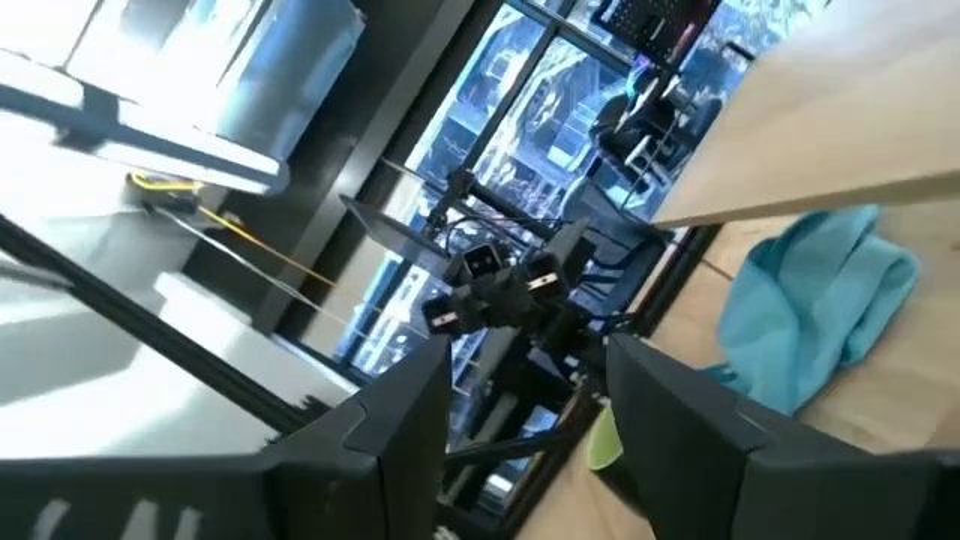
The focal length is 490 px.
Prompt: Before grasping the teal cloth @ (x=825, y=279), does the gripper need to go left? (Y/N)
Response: N

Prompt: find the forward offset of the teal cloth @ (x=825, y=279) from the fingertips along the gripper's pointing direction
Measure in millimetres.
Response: 265

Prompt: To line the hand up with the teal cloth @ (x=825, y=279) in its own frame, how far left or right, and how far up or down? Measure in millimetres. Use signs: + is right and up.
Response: (258, -86)

